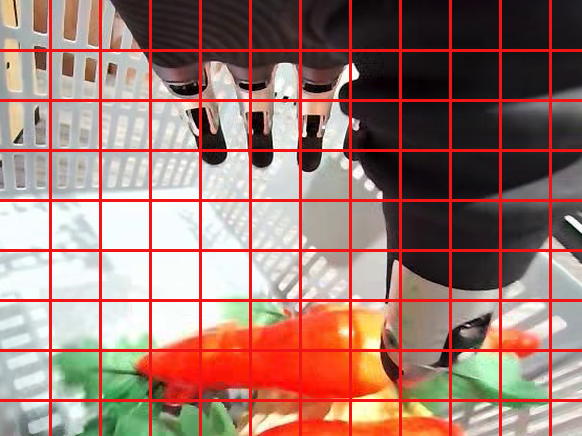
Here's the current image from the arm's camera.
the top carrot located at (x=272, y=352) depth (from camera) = 18.3 centimetres
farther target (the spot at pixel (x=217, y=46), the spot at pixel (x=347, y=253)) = the spot at pixel (x=347, y=253)
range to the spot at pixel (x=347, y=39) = 6.7 centimetres
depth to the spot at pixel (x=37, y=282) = 25.1 centimetres
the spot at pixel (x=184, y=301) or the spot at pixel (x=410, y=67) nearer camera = the spot at pixel (x=410, y=67)
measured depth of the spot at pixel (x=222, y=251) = 35.6 centimetres
